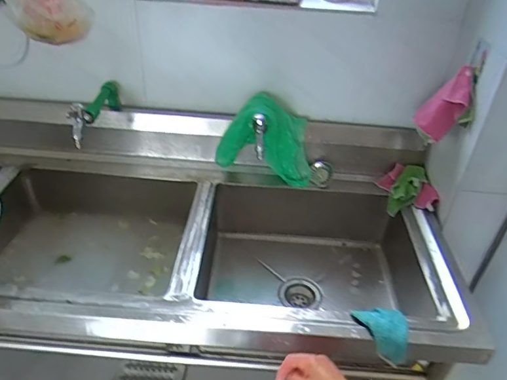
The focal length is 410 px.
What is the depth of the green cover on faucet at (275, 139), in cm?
105.2
